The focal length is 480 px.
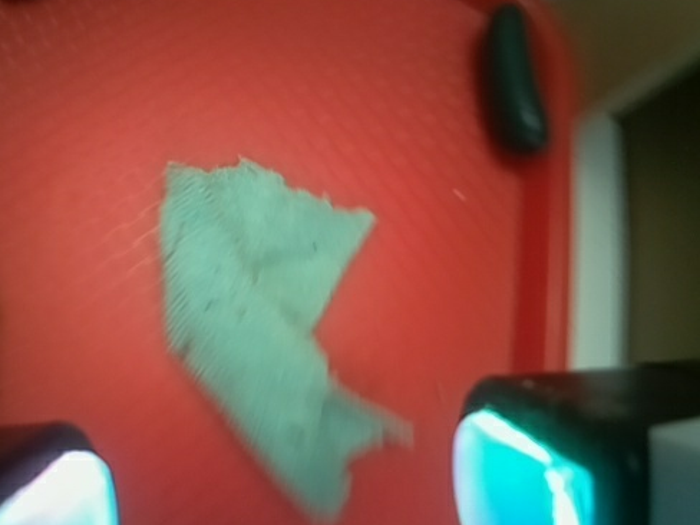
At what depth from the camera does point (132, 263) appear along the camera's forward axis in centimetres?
17.4

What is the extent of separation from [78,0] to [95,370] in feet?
0.52

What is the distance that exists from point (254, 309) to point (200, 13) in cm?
13.4

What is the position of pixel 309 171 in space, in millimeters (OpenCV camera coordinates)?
(-17, -38, 199)

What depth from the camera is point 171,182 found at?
18.2cm

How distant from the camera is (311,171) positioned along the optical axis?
19.9cm

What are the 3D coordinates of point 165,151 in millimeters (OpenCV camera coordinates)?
(-74, -46, 186)

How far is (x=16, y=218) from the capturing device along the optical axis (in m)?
0.17

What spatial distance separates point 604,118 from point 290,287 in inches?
6.42

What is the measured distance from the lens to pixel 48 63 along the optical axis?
0.595 feet

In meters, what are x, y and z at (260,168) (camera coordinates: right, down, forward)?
(-0.036, -0.038, 0.192)

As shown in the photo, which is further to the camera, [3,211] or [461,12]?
[461,12]

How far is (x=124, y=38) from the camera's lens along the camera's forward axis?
0.19 metres

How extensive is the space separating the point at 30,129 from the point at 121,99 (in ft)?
0.13

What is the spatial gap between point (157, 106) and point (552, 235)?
6.72 inches

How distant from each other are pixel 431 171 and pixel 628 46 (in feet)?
0.31

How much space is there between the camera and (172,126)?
18.9 cm

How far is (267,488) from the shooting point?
0.17m

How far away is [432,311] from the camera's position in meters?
0.20

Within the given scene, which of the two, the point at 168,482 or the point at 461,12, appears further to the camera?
the point at 461,12
